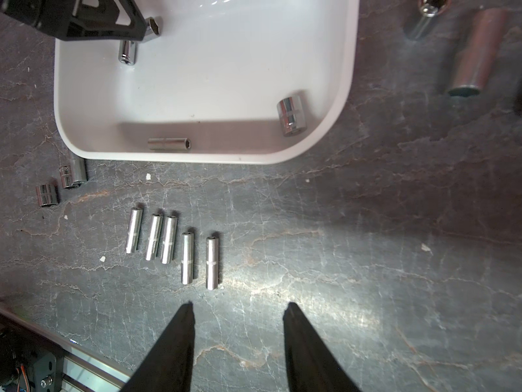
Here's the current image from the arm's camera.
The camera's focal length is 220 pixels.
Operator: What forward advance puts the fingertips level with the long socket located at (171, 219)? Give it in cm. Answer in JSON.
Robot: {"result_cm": 12.8}
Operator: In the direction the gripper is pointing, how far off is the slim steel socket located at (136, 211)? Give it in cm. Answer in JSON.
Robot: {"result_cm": 14.5}
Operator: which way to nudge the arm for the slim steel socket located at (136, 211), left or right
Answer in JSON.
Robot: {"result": "left"}
